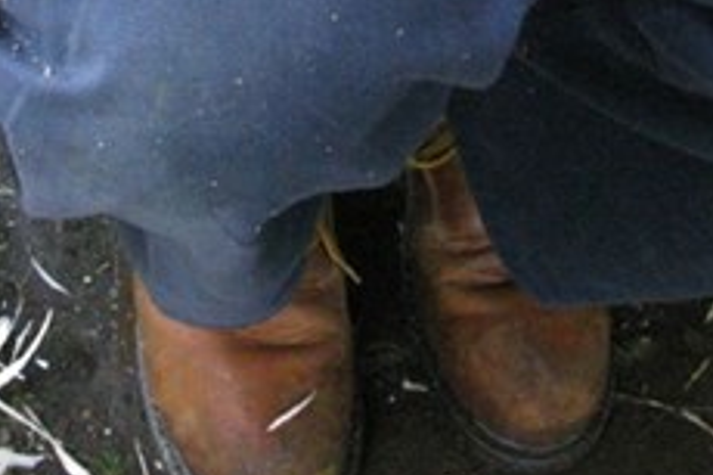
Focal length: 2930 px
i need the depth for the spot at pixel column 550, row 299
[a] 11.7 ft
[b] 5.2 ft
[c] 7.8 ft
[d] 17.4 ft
[b] 5.2 ft
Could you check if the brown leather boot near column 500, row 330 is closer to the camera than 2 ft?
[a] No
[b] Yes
[a] No
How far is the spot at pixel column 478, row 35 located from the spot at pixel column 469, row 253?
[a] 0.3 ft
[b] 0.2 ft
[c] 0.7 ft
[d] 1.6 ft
[d] 1.6 ft
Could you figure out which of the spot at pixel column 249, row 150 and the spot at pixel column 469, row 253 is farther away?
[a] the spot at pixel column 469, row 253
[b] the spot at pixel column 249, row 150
[a] the spot at pixel column 469, row 253
